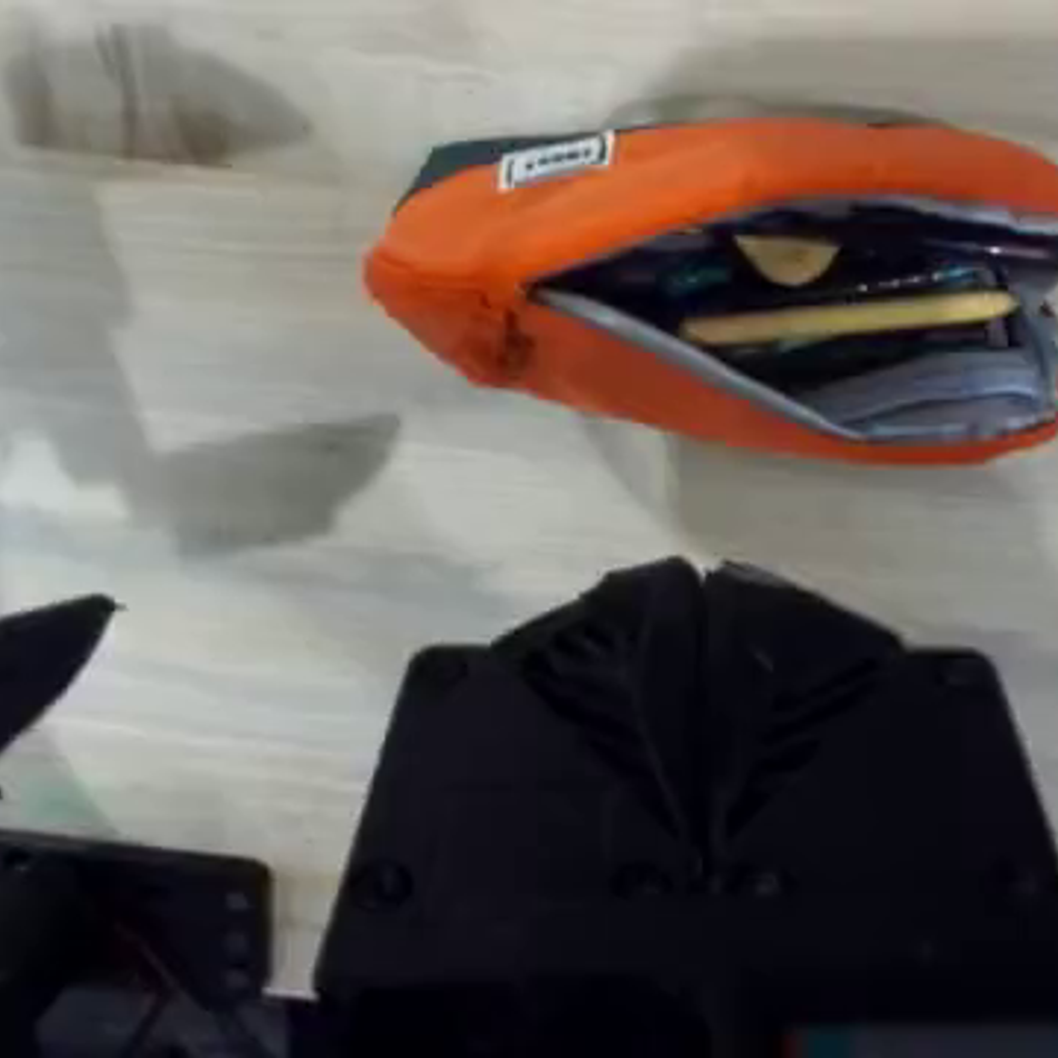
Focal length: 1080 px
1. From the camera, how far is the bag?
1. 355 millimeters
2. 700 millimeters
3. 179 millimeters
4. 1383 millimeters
1
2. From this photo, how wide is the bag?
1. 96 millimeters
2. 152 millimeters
1
